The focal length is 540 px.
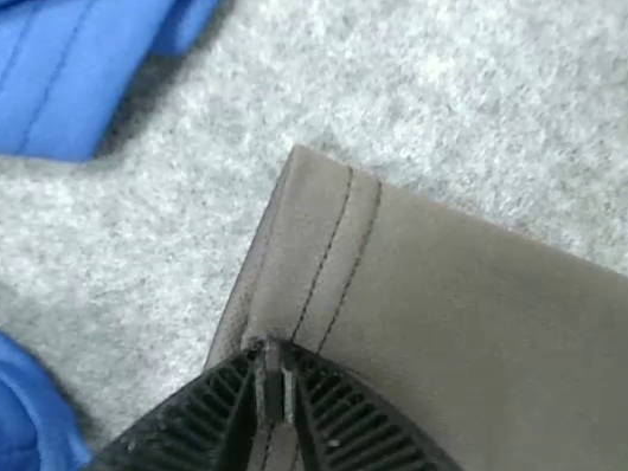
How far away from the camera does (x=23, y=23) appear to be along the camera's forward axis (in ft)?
0.311

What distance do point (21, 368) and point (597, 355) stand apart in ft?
0.427

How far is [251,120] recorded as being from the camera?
0.114 meters

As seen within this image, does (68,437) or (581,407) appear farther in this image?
(581,407)

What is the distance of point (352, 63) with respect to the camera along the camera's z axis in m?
0.113

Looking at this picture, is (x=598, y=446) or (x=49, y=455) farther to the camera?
(x=598, y=446)

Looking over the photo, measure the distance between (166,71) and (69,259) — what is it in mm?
45

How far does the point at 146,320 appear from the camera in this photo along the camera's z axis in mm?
120

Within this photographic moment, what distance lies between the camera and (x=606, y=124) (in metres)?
0.121

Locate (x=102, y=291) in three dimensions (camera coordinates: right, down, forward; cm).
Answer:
(-4.7, 1.2, 11.8)

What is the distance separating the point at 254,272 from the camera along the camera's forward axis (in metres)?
0.123

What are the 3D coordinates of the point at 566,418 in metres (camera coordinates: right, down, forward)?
(0.061, 0.044, 0.131)

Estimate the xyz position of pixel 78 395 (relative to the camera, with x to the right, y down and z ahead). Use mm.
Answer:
(-54, 37, 122)

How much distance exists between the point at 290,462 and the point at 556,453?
0.065 meters

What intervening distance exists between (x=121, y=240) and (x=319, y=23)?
0.203ft

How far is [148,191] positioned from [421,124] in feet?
0.197

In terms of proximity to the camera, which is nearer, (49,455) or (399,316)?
(49,455)

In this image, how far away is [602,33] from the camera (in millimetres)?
117

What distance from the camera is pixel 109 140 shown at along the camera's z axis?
4.40 inches

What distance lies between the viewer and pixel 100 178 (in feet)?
0.371

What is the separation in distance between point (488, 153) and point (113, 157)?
0.080 meters
